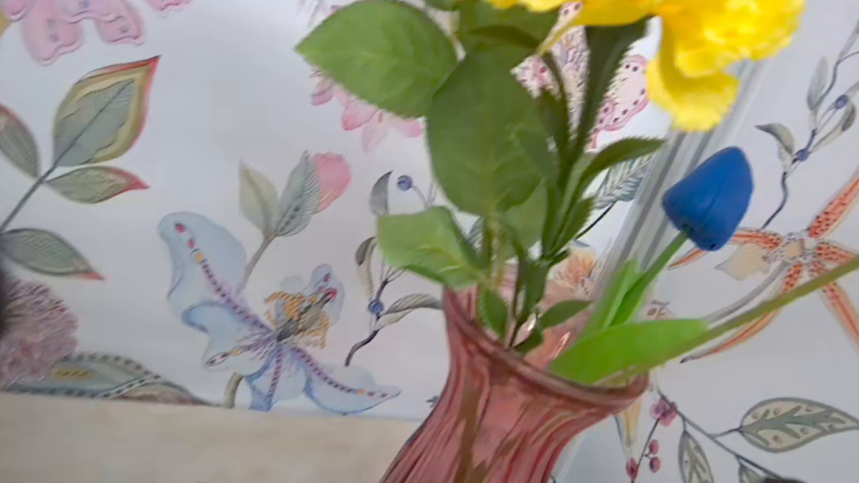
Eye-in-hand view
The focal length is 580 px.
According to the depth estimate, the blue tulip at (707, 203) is 25.3 cm from the camera.
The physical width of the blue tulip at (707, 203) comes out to 3.9 cm.
